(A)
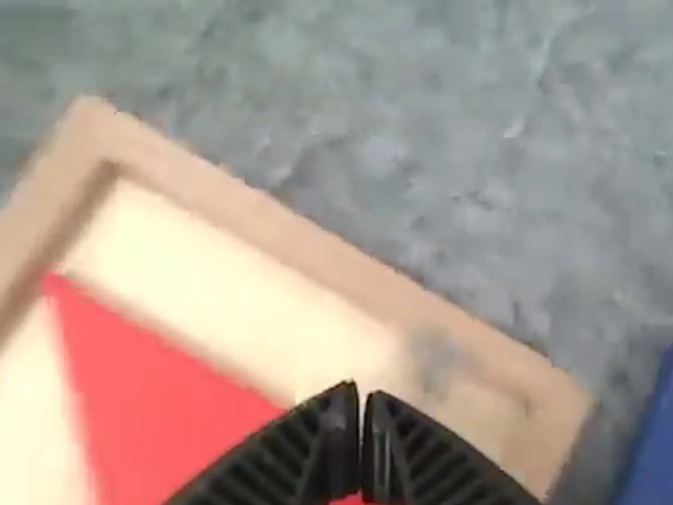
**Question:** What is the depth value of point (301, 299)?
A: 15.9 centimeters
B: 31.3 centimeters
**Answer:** A

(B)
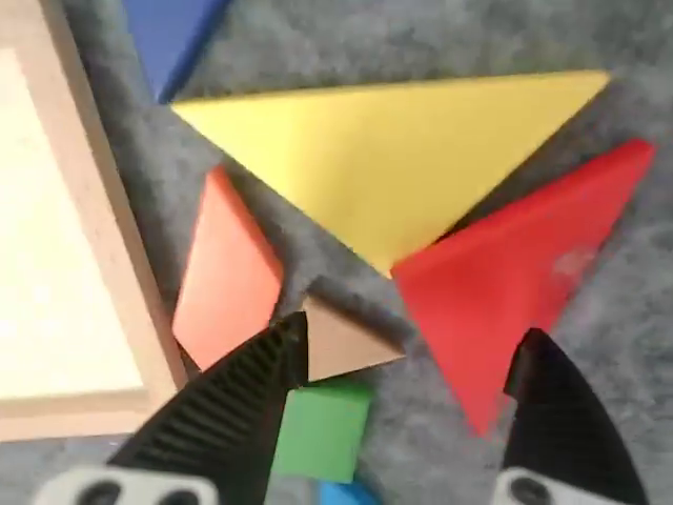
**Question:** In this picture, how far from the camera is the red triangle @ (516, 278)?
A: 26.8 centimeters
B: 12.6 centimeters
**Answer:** B

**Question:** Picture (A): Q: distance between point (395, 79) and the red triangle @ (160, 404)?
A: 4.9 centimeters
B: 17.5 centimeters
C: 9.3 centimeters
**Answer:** C

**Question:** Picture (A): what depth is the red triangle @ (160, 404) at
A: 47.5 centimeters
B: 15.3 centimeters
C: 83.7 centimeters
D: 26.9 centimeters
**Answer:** B

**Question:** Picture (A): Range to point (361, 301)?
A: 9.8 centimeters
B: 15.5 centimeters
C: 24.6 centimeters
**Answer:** B

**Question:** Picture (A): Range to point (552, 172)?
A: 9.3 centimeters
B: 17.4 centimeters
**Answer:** B

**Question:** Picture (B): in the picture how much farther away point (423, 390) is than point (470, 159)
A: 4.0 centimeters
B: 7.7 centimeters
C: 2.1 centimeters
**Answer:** A

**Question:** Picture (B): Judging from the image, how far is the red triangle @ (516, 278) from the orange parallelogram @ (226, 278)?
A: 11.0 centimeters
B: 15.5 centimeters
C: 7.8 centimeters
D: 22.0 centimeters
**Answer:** C

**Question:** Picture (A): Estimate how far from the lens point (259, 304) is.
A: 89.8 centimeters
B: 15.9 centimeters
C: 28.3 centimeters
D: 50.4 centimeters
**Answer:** B

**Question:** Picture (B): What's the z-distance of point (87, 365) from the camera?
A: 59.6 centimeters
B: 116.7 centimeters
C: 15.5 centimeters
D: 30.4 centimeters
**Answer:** C

